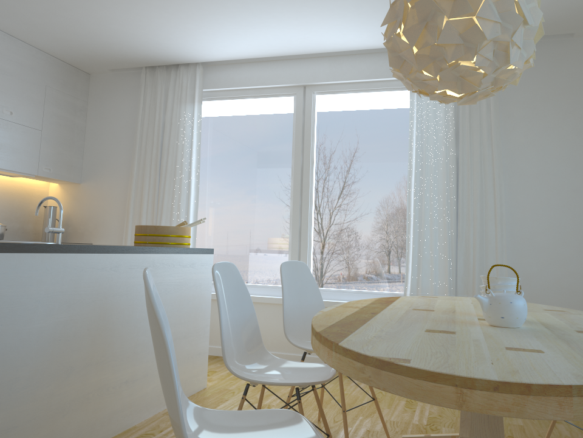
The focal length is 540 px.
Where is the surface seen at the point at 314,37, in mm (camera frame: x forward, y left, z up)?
(4344, -188, 1494)

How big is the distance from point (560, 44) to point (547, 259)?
1.71 metres

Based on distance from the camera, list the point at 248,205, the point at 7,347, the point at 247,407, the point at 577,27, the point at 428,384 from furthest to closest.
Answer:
the point at 248,205, the point at 577,27, the point at 247,407, the point at 7,347, the point at 428,384

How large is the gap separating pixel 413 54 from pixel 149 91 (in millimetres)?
3741

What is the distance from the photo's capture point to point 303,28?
418 cm

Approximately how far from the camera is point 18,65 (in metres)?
4.60

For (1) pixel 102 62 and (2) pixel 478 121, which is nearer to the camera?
(2) pixel 478 121

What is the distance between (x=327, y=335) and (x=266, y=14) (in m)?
3.04

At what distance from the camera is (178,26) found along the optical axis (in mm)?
4206

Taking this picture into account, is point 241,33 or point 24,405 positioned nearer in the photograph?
point 24,405

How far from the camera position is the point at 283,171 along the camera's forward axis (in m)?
4.92

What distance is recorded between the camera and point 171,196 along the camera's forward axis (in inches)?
198

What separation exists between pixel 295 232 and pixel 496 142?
6.04 feet

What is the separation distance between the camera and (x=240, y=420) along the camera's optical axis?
1.63 m

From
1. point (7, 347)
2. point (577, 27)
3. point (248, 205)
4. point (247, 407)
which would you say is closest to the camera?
point (7, 347)

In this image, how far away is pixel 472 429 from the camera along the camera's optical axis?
1505 millimetres

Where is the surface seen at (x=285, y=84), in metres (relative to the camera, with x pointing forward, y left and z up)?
(4.88, 0.06, 1.23)

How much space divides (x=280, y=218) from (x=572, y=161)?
7.95 ft

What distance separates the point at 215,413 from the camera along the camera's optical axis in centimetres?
164

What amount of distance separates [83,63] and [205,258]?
273cm

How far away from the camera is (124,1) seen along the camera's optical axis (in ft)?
12.4

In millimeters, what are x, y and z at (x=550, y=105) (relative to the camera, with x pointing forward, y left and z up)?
(4212, -2044, 894)
